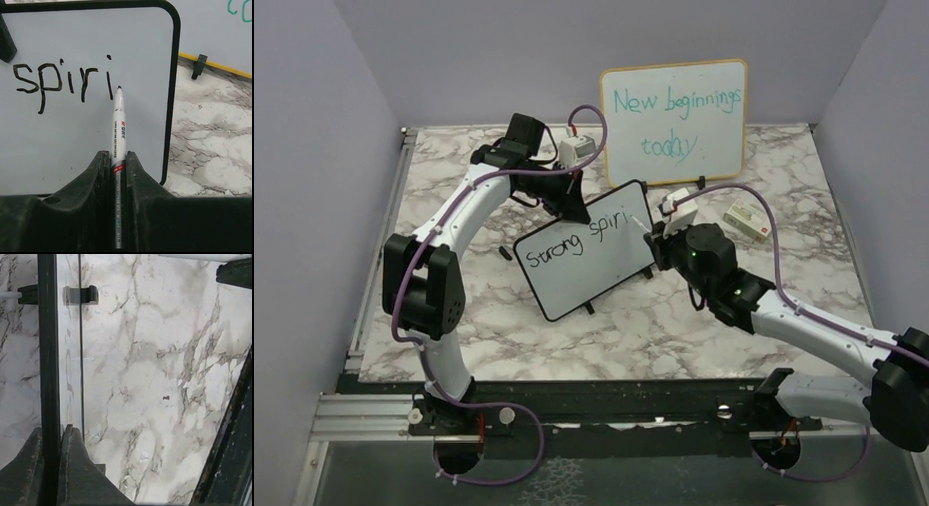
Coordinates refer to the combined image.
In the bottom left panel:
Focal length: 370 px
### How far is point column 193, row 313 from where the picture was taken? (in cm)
43.1 centimeters

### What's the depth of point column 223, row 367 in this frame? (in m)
0.462 meters

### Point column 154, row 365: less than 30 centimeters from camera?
no

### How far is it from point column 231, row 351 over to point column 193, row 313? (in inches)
3.0 inches

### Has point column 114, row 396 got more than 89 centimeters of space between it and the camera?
no

